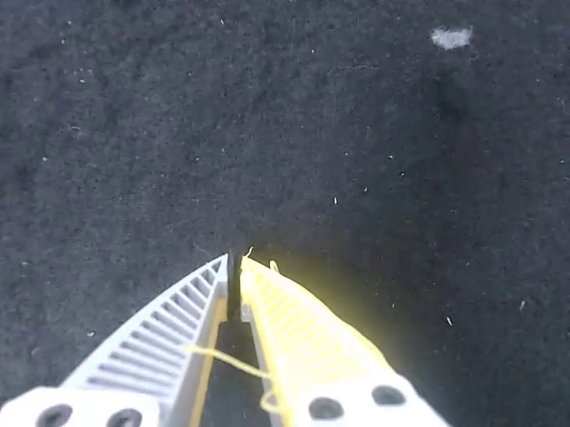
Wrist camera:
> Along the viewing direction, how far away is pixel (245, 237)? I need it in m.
0.133 m
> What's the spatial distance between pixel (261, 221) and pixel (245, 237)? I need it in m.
0.007 m
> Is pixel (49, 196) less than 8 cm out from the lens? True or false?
false
